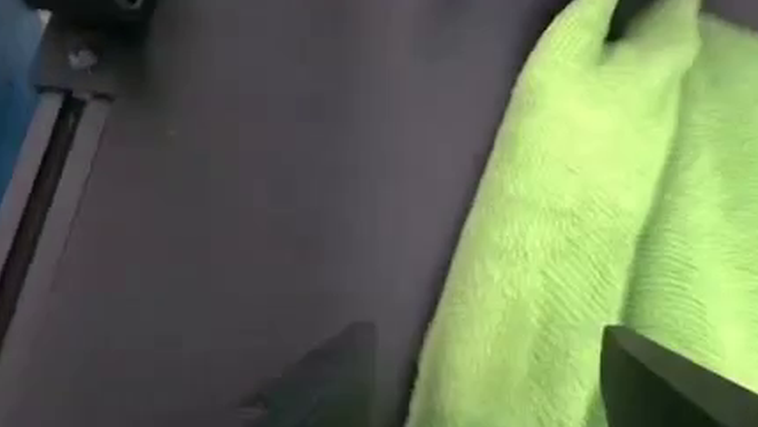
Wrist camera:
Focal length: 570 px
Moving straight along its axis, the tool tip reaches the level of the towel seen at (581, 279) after 0.035 m.
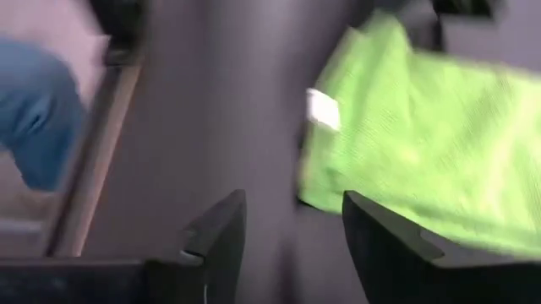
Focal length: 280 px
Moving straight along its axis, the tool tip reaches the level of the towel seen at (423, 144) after 0.077 m.
